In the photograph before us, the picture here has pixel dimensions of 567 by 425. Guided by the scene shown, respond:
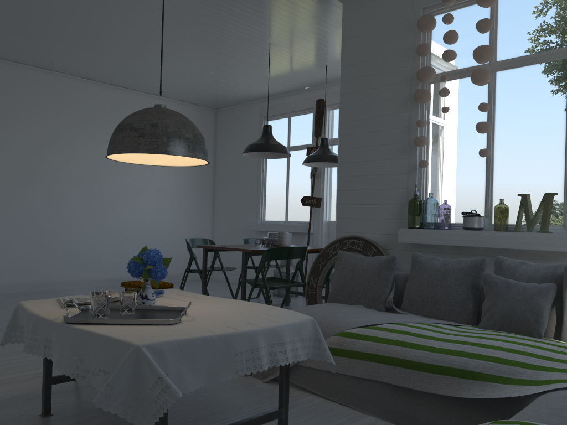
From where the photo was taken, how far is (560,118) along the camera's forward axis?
12.6ft

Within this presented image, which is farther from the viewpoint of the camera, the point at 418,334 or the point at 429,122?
the point at 429,122

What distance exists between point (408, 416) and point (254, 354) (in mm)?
1224

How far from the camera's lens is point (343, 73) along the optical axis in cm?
528

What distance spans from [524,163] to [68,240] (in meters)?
7.24

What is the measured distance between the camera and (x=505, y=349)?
2886 millimetres

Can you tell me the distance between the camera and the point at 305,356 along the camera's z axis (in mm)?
2761

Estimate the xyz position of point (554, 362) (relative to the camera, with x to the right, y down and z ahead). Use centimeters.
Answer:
(148, 77, 269)

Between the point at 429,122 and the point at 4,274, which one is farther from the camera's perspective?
the point at 4,274

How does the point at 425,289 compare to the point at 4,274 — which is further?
the point at 4,274

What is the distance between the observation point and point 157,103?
31.6 feet

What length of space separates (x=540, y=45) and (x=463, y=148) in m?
1.00

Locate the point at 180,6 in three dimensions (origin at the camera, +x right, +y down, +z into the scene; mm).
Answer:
(-1178, -2448, 5599)

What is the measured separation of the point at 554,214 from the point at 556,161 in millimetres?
419

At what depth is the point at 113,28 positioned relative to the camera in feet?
20.6

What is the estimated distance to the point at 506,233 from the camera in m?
3.90

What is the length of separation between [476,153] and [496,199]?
450 millimetres

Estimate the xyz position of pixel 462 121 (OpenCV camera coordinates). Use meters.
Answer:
(1.61, -0.90, 4.41)

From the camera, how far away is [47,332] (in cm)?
254

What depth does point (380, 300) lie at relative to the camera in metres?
4.10

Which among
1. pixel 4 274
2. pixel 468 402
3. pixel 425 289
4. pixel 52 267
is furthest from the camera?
pixel 52 267

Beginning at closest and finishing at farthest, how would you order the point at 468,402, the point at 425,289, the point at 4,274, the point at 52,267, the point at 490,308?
the point at 468,402 → the point at 490,308 → the point at 425,289 → the point at 4,274 → the point at 52,267

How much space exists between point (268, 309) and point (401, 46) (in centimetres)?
315
